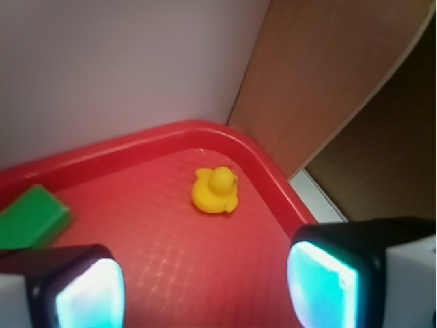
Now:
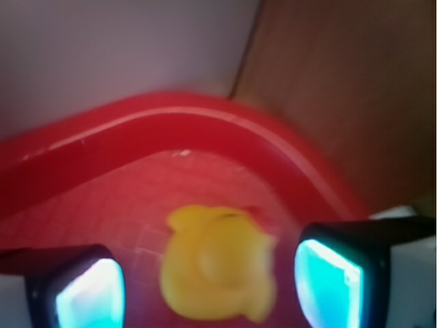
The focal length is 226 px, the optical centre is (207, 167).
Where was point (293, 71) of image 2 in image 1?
[254, 112]
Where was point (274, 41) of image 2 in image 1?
[247, 98]
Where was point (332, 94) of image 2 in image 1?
[268, 122]
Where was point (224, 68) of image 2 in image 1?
[224, 108]
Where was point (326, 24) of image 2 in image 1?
[265, 95]
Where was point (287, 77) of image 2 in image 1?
[252, 114]
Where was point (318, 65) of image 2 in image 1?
[263, 110]
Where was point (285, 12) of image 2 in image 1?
[251, 87]
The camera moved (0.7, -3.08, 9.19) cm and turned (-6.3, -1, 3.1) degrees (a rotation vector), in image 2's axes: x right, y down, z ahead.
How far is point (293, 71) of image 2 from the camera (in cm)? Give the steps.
Match in image 1: (254, 112)
Lens distortion: small
With the camera's turn undone = (254, 112) rotated by (6.3, 1, -3.1) degrees = (256, 82)
Shift in x = 256 - 293 = -37 px
Pixels from centre = 256 - 207 = 49 px
Depth = (focal length · move right - pixels from centre · move ahead) / shift = (226 · 0.7 - 49 · 9.19) / (-37) = (158.2 - 450.31) / (-37) = -292.11 / (-37) = 7.9 cm
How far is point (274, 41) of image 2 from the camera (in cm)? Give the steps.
Match in image 1: (247, 98)
Lens distortion: small
With the camera's turn undone = (247, 98) rotated by (6.3, 1, -3.1) degrees = (248, 67)
Shift in x = 248 - 274 = -26 px
Pixels from centre = 248 - 207 = 41 px
Depth = (focal length · move right - pixels from centre · move ahead) / shift = (226 · 0.7 - 41 · 9.19) / (-26) = (158.2 - 376.79) / (-26) = -218.59 / (-26) = 8.4 cm
